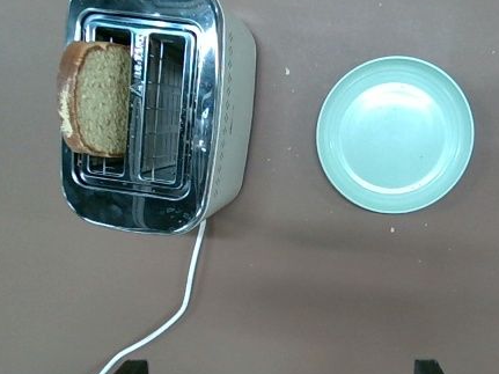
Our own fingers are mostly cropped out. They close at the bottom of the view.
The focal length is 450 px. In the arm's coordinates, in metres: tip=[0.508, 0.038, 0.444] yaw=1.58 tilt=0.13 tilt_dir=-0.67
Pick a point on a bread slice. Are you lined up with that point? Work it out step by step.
Bread slice: at (95, 67)
Going straight down, the gripper lands at: (331, 184)
Gap right in the image ≈ -0.202 m
Gap up in the image ≈ 0.137 m
Image right, in the arm's axes = (cos(yaw), sin(yaw)) = (cos(1.58), sin(1.58)) = (-0.009, 1.000)
Image up, in the arm's axes = (-sin(yaw), cos(yaw)) = (-1.000, -0.009)
Move = gap right · image right + gap up · image up = -0.202 · (-0.009, 1.000) + 0.137 · (-1.000, -0.009) = (-0.135, -0.203) m
Target = tip + move = (0.508, 0.038) + (-0.135, -0.203) = (0.373, -0.165) m
Distance to move = √((-0.135)² + (-0.203)²) = 0.244 m
Lined up (within 0.02 m)? 0.244 ≥ 0.02, so no
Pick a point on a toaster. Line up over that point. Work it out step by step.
Toaster: at (181, 168)
Going straight down, the gripper lands at: (331, 184)
Gap right in the image ≈ -0.138 m
Gap up in the image ≈ 0.042 m
Image right, in the arm's axes = (cos(yaw), sin(yaw)) = (cos(1.58), sin(1.58)) = (-0.009, 1.000)
Image up, in the arm's axes = (-sin(yaw), cos(yaw)) = (-1.000, -0.009)
Move = gap right · image right + gap up · image up = -0.138 · (-0.009, 1.000) + 0.042 · (-1.000, -0.009) = (-0.041, -0.138) m
Target = tip + move = (0.508, 0.038) + (-0.041, -0.138) = (0.467, -0.100) m
Distance to move = √((-0.041)² + (-0.138)²) = 0.144 m
Already lined up (within 0.02 m)? 0.144 ≥ 0.02, so no
